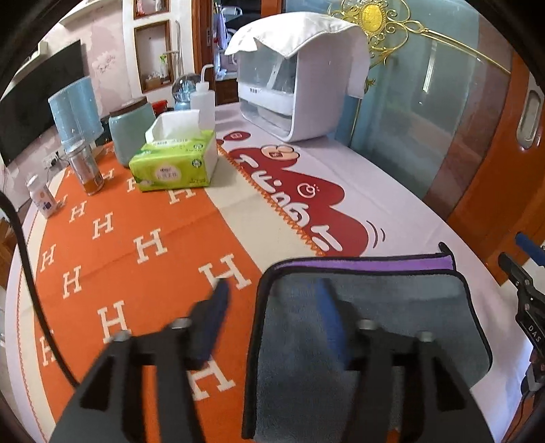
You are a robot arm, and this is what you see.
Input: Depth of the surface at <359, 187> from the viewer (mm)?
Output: 336 millimeters
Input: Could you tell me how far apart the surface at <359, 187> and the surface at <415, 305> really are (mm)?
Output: 220 millimeters
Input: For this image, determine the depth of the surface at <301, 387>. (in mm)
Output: 134 millimeters
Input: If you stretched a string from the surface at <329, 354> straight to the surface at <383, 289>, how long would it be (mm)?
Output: 96 millimeters
